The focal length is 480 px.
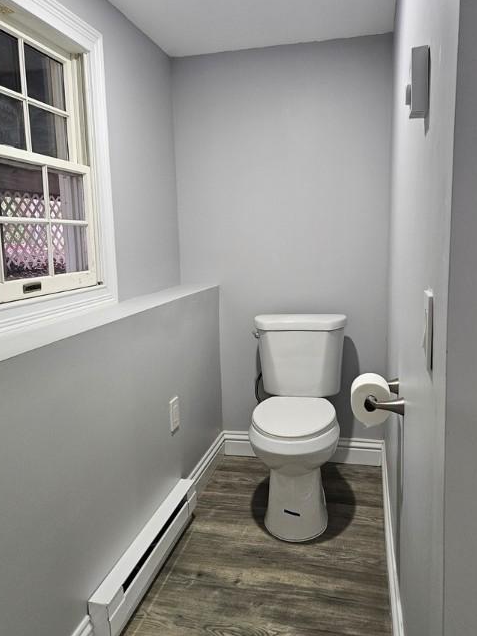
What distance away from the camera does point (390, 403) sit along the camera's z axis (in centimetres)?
133

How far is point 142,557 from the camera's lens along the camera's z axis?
1.75 metres

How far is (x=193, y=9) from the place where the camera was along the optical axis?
2.07 meters

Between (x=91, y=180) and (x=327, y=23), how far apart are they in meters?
1.35

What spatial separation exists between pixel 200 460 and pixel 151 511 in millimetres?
586

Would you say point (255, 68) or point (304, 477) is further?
point (255, 68)

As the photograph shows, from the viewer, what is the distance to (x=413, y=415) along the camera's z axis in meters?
1.09

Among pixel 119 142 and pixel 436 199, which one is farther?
pixel 119 142

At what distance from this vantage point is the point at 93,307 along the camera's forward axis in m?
1.96

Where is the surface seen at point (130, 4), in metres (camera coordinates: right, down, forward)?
(-0.46, -1.35, 2.01)

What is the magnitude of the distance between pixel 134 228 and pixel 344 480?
1.67 meters

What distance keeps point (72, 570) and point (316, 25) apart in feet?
8.03

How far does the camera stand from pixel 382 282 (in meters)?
2.54

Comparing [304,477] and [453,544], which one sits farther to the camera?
[304,477]

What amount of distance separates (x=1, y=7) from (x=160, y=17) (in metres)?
0.83

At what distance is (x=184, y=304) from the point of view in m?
2.26

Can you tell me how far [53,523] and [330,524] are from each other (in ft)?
4.15

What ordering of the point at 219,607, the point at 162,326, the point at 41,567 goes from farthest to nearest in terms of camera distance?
the point at 162,326
the point at 219,607
the point at 41,567

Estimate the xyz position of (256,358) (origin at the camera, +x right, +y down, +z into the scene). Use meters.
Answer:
(0.11, 0.23, 2.78)

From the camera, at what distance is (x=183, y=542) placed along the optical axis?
2056 millimetres

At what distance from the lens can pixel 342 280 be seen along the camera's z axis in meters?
2.60

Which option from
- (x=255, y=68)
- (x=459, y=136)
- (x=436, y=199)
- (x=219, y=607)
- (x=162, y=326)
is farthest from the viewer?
(x=255, y=68)

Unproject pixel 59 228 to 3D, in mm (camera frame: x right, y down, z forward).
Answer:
(-700, -352, 1870)
